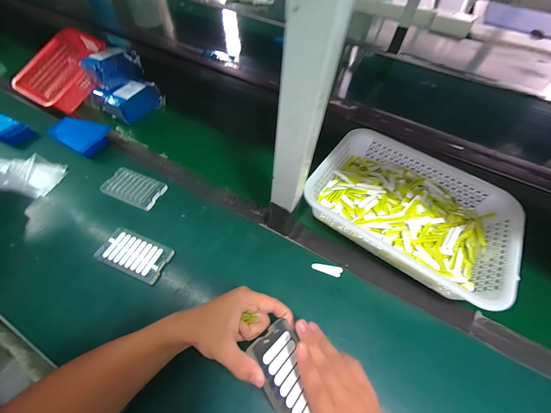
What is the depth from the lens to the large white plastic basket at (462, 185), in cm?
47.3
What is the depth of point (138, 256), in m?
0.417
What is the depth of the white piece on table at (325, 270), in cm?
42.7
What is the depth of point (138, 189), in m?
0.494
